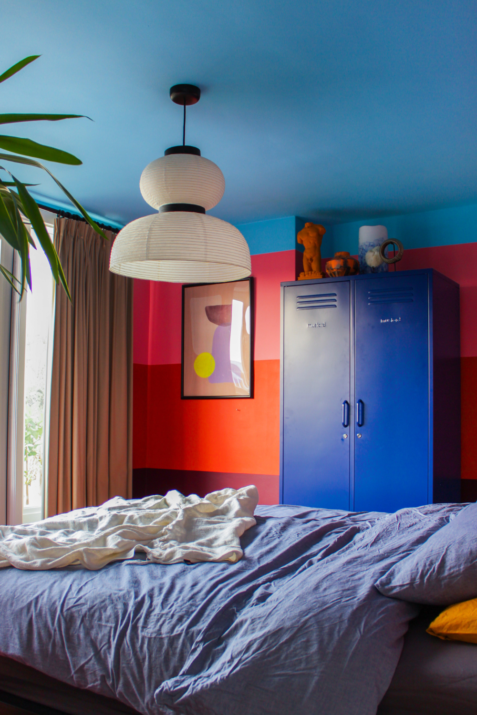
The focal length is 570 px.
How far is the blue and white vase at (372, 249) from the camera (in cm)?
389.3
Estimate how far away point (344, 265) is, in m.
3.889
